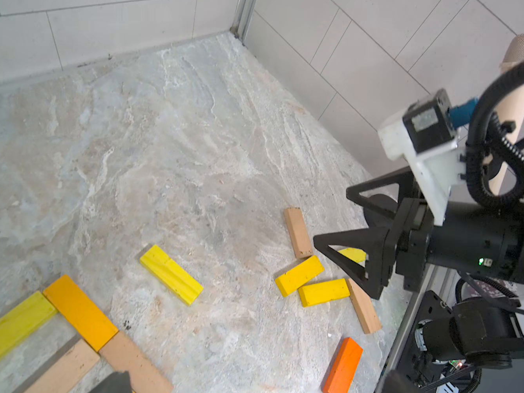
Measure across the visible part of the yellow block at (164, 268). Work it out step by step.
Actual size ≈ 8.8 cm
Edges: (146, 252), (196, 297)
Apparent size = √((196 - 146)² + (297 - 252)²) = 67 px
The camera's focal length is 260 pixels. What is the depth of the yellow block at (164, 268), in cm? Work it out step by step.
Depth = focal length · actual size / apparent size = 260 · 8.8 / 67 = 34.1 cm
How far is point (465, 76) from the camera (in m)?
0.504
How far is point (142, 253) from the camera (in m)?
0.363
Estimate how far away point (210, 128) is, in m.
0.505
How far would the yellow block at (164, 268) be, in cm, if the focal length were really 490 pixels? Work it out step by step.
Depth = focal length · actual size / apparent size = 490 · 8.8 / 67 = 64.4 cm
